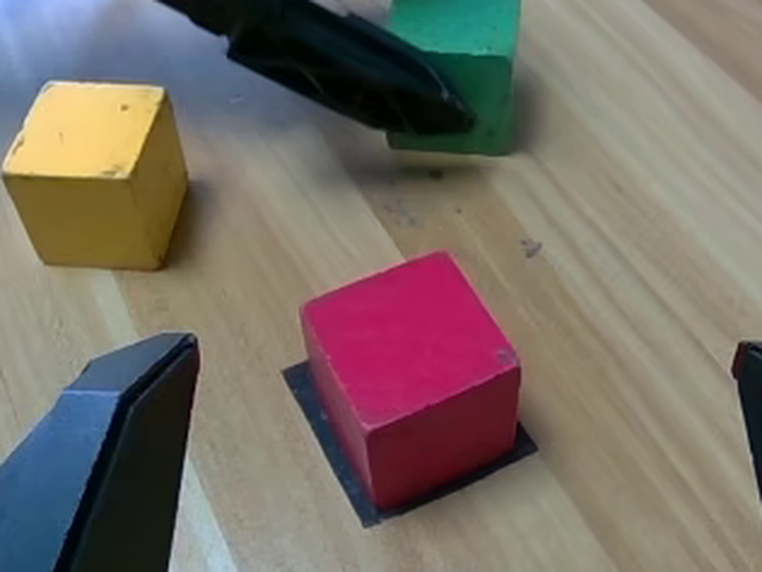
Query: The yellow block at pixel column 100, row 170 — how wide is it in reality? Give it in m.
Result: About 0.057 meters
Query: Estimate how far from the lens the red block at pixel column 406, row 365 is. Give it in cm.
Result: About 22.0 centimeters
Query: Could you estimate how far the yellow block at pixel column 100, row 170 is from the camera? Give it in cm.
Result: About 26.6 centimeters
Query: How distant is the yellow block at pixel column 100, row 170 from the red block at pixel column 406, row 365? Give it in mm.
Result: About 109 millimeters
